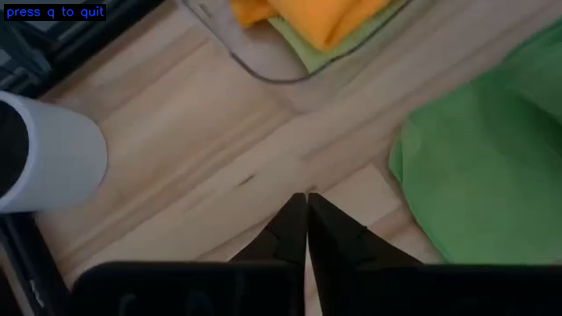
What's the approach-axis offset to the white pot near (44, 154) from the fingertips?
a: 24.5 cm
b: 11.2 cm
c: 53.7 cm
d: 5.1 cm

b: 11.2 cm

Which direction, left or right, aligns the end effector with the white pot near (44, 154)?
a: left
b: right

a: left

